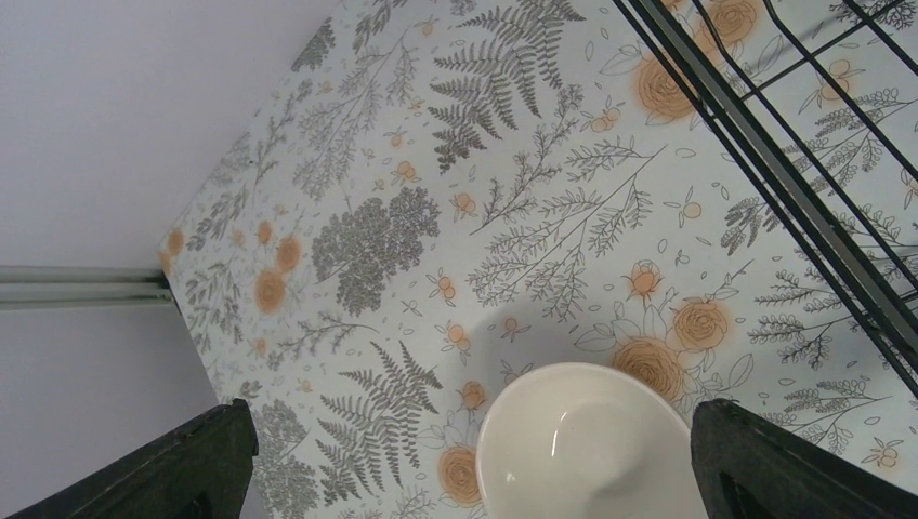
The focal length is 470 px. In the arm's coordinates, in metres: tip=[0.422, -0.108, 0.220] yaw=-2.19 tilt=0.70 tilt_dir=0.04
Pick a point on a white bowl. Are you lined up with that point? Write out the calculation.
White bowl: pixel (585, 456)
Going straight down, the gripper lands at: (633, 343)
Gap right in the picture ≈ -0.028 m
Gap up in the picture ≈ -0.067 m
Picture right, in the arm's axes = (cos(yaw), sin(yaw)) = (cos(-2.19), sin(-2.19)) = (-0.580, -0.814)
Picture up, in the arm's axes = (-sin(yaw), cos(yaw)) = (0.814, -0.580)
Move = gap right × picture right + gap up × picture up = -0.028 × (-0.580, -0.814) + (-0.067) × (0.814, -0.580) = (-0.038, 0.062) m
Goal = tip + move = (0.422, -0.108) + (-0.038, 0.062) = (0.384, -0.046) m
Length of the move = √((-0.038)² + 0.062²) = 0.073 m
Lined up (within 0.02 m)? 0.073 ≥ 0.02, so no
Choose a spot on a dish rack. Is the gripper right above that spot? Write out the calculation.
Dish rack: pixel (878, 305)
Going straight down, the gripper lands at: (633, 343)
Gap right in the picture ≈ 0.083 m
Gap up in the picture ≈ 0.023 m
Picture right, in the arm's axes = (cos(yaw), sin(yaw)) = (cos(-2.19), sin(-2.19)) = (-0.580, -0.814)
Picture up, in the arm's axes = (-sin(yaw), cos(yaw)) = (0.814, -0.580)
Move = gap right × picture right + gap up × picture up = 0.083 × (-0.580, -0.814) + 0.023 × (0.814, -0.580) = (-0.029, -0.081) m
Goal = tip + move = (0.422, -0.108) + (-0.029, -0.081) = (0.393, -0.189) m
Length of the move = √((-0.029)² + (-0.081)²) = 0.086 m
Lined up (within 0.02 m)? 0.086 ≥ 0.02, so no
